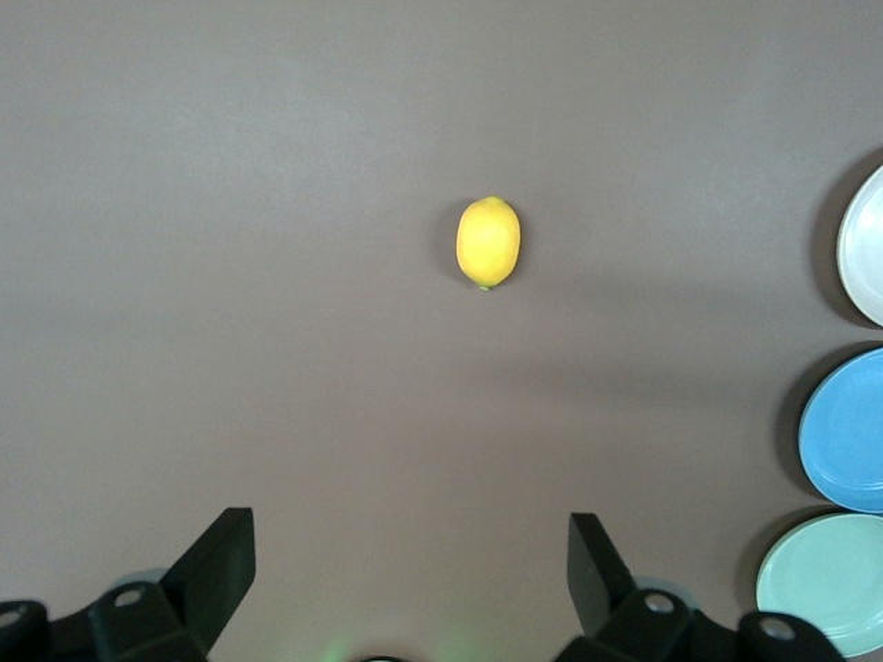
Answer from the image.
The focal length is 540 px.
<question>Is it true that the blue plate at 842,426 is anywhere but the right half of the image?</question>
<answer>no</answer>
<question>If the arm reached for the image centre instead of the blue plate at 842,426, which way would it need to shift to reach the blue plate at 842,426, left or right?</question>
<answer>right</answer>
